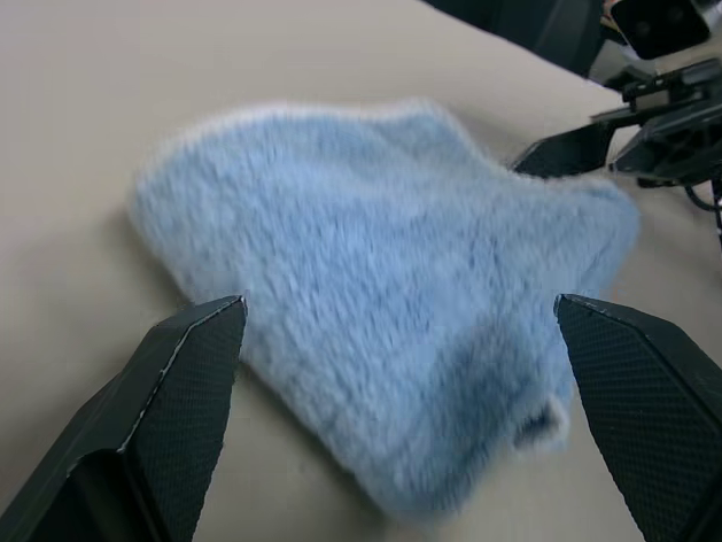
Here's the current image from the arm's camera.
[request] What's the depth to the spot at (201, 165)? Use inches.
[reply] It's about 5 in away.
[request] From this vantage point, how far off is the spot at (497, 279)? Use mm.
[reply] Approximately 130 mm.
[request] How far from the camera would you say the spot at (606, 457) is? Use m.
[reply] It's 0.08 m away.
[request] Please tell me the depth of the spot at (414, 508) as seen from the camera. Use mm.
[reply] Close to 99 mm.
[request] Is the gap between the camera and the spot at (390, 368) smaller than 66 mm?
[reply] No.
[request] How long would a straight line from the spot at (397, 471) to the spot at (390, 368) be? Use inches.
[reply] 1 in or so.
